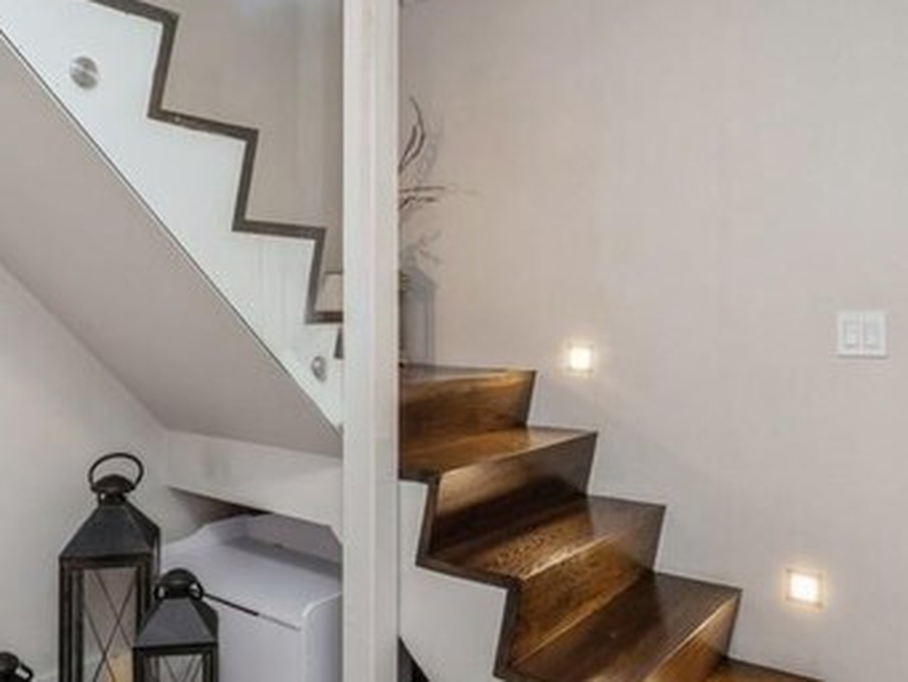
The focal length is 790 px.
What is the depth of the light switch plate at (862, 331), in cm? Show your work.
Endpoints: (835, 334), (888, 334)
True size ~ 13.4 cm
Apparent size = 888 - 835 = 53 px
Distance from the camera = focal length * true size / apparent size = 790 * 13.4 / 53 = 199.7 cm
